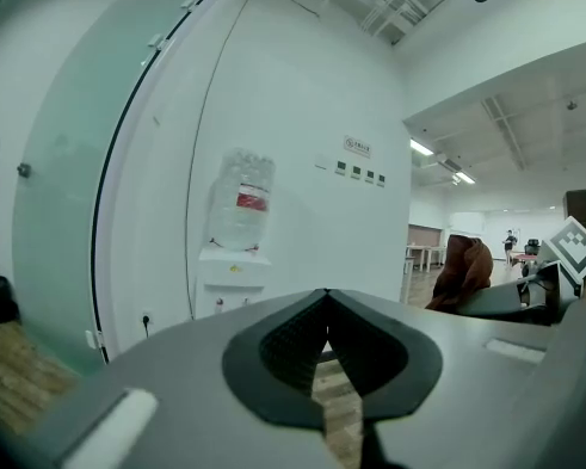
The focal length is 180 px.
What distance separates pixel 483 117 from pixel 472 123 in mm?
259

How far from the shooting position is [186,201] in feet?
2.829

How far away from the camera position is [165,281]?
86.8cm

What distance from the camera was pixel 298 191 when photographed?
1.025 m

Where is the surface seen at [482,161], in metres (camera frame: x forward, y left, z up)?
(2.761, -4.730, 1.673)

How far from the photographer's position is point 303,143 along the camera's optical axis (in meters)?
1.001

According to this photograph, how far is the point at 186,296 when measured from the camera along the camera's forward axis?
2.970 ft

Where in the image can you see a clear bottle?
[240,198]

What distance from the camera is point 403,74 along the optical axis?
3.844ft

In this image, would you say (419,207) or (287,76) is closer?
(287,76)

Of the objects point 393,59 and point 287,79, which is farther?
point 393,59

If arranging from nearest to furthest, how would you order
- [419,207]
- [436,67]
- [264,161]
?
1. [264,161]
2. [436,67]
3. [419,207]

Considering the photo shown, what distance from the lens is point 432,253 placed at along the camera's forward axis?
3901 mm

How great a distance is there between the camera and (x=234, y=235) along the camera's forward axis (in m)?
0.751

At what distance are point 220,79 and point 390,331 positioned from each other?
1290 millimetres

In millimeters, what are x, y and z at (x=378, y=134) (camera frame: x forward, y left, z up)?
(1159, -659, 780)

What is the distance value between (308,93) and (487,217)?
5.928 meters

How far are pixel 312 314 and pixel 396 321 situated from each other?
4.2 centimetres
